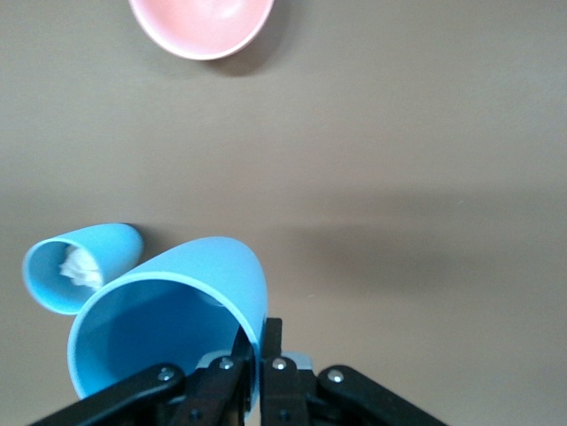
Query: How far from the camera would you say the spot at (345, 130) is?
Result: about 14.7 inches
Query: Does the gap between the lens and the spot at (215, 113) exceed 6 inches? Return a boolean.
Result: true
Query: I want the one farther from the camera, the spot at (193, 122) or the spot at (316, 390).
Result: the spot at (193, 122)
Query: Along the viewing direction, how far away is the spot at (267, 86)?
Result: about 14.5 inches
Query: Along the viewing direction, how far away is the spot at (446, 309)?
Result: about 16.2 inches
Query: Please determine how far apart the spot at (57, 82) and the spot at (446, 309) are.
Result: about 20.6 inches
